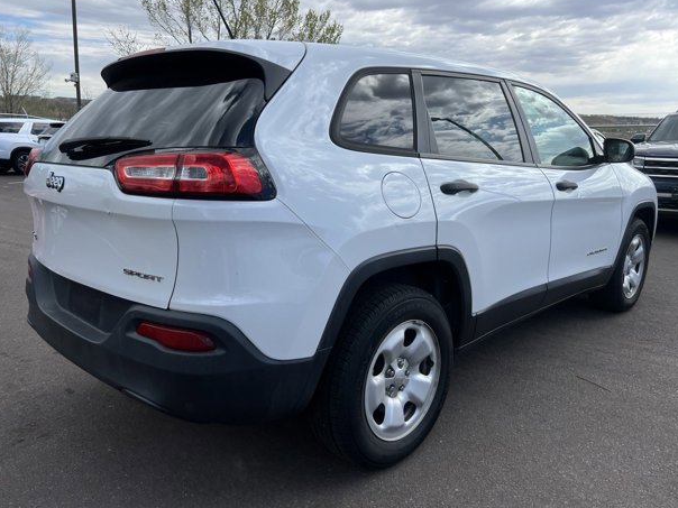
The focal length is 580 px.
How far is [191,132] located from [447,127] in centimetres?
138

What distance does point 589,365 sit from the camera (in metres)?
3.93

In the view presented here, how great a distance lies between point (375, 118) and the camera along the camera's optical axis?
2620 mm

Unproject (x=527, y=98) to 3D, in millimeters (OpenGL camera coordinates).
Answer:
(1202, 998, -3753)

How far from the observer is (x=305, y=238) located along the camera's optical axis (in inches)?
84.5

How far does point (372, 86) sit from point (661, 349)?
304cm

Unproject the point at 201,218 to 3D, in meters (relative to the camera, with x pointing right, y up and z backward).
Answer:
(-0.47, 0.12, -2.01)

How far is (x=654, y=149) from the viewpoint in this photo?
8.91m

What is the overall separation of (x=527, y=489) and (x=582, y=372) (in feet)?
4.89

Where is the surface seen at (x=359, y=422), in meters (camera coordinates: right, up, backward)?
(0.09, -0.71, -2.45)

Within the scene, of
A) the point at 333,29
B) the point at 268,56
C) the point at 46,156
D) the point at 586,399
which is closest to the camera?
the point at 268,56

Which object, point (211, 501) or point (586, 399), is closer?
point (211, 501)

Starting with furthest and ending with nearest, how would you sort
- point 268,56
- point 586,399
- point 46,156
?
1. point 586,399
2. point 46,156
3. point 268,56

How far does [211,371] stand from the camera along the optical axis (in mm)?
2068

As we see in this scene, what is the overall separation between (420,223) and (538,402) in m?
1.49

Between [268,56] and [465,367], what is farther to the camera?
[465,367]

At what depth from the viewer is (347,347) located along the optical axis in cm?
237

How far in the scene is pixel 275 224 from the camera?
207 cm

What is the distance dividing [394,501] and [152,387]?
3.69 feet

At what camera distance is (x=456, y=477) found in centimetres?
264

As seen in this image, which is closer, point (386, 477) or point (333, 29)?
point (386, 477)

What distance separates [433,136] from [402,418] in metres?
1.37

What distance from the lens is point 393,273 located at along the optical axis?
2694 mm
